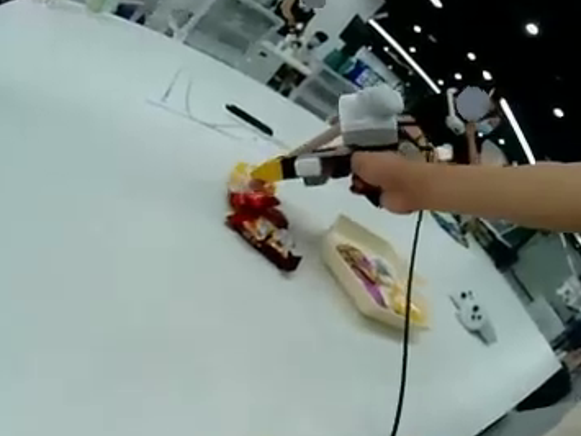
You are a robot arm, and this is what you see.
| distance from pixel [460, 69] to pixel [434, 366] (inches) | 218.3 |
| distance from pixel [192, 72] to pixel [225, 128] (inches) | 10.7 |
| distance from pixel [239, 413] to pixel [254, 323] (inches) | 3.6 |
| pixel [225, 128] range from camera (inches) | 24.0 |
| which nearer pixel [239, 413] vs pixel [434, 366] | pixel [239, 413] |
